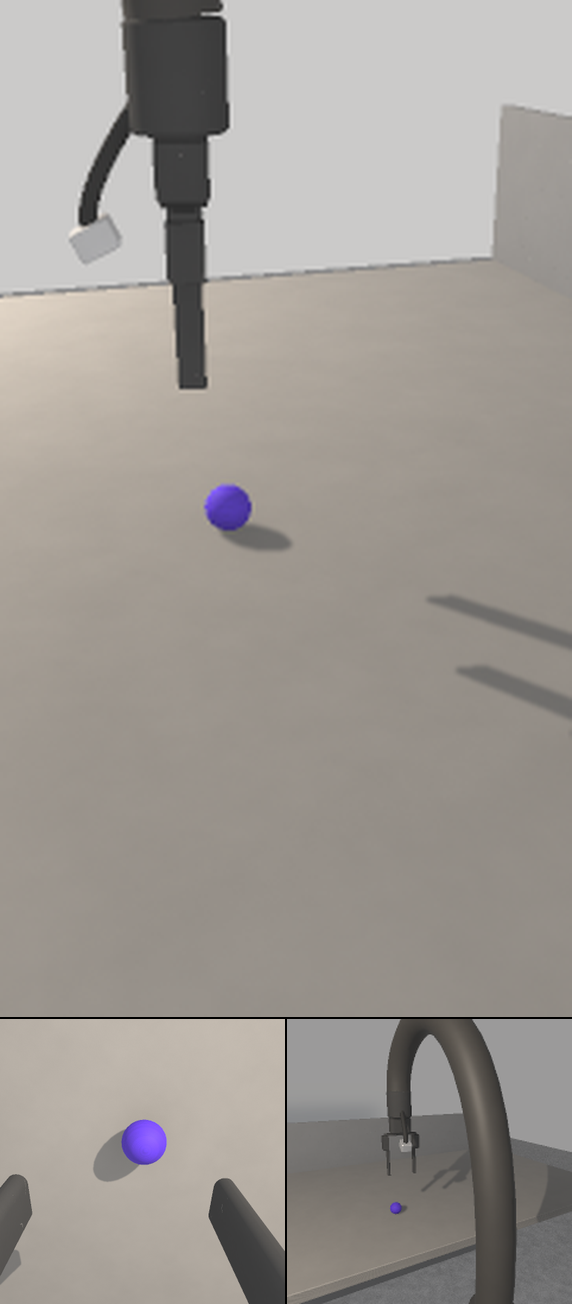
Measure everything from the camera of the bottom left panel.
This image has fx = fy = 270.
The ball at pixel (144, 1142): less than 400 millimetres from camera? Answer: yes
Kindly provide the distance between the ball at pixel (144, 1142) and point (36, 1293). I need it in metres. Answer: approximately 0.257 metres
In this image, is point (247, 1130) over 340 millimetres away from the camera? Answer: no
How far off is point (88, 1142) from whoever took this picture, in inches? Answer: approximately 10.1 inches
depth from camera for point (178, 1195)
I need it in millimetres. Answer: approximately 286 millimetres
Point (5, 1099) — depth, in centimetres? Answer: approximately 23.3 centimetres
